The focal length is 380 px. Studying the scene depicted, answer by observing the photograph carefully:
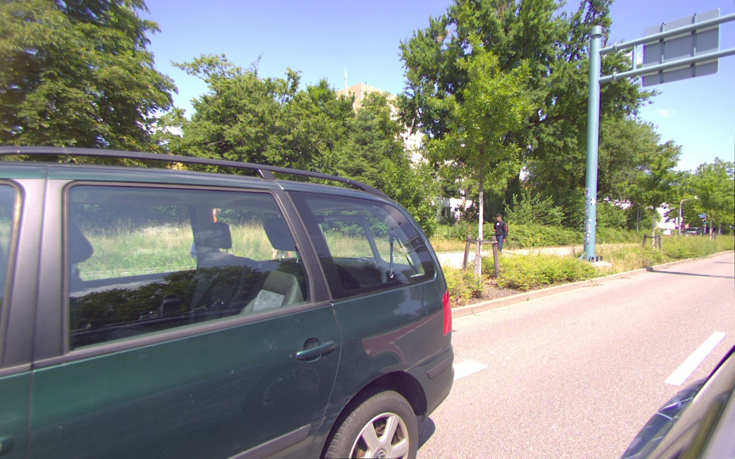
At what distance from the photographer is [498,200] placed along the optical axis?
26.1 meters

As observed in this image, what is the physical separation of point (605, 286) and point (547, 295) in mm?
2370

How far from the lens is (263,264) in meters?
3.17

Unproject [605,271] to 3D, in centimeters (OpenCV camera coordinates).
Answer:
(717, 131, 1122)

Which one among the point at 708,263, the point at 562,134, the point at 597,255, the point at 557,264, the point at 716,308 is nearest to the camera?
the point at 716,308

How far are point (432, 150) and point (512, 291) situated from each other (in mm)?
3403

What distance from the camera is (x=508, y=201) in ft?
85.6

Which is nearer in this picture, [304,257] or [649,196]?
[304,257]

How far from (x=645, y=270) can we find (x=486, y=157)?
8.89 metres

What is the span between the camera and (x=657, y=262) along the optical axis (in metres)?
14.4

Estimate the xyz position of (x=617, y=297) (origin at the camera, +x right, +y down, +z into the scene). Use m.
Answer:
(5.51, 1.50, 8.21)

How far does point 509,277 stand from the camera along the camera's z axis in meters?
8.33

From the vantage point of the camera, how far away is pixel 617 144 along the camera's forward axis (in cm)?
3160

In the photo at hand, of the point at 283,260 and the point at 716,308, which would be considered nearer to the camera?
the point at 283,260

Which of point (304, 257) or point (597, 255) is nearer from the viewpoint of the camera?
point (304, 257)

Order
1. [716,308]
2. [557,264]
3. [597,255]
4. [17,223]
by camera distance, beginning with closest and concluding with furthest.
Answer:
1. [17,223]
2. [716,308]
3. [557,264]
4. [597,255]

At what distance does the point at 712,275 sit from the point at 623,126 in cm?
2444

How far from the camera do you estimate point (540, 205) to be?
25.9 metres

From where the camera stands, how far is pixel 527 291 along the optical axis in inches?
319

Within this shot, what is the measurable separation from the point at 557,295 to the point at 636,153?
106 feet

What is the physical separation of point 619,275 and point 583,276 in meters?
2.24

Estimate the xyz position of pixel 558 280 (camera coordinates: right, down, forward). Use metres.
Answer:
(4.95, 1.35, 9.58)

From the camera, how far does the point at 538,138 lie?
25.5 m
